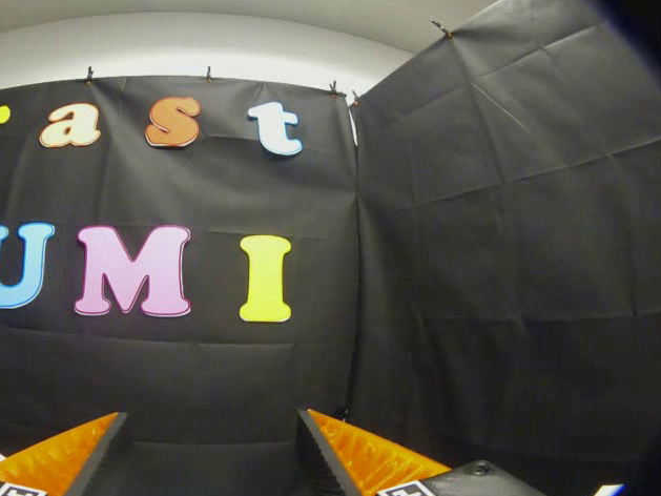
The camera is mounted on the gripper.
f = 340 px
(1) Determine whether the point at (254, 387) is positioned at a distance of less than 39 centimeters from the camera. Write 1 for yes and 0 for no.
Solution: 0
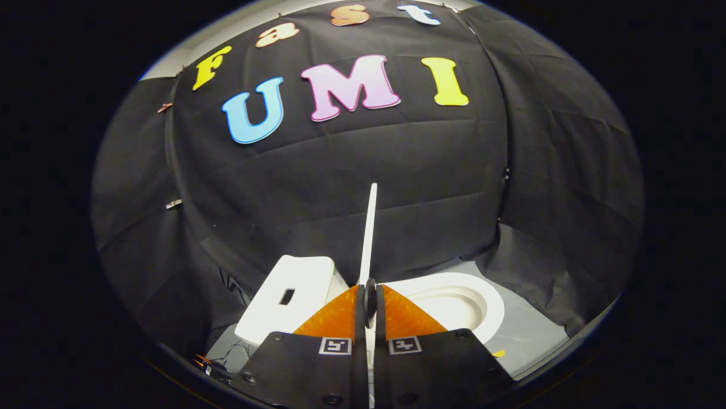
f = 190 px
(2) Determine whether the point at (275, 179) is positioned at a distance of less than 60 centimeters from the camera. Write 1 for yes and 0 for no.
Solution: 0
